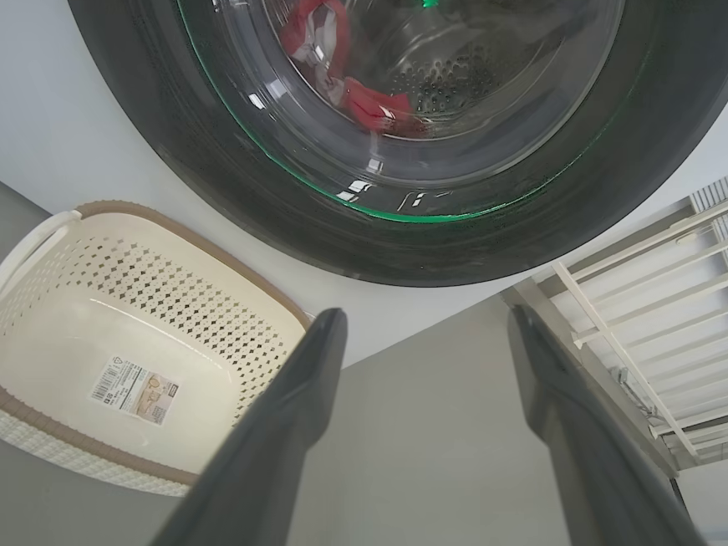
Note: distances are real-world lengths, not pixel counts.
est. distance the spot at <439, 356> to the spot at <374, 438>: 36.8cm
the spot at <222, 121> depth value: 37.4cm
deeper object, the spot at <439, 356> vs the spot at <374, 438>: The spot at <439, 356>
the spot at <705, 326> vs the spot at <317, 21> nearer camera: The spot at <317, 21>
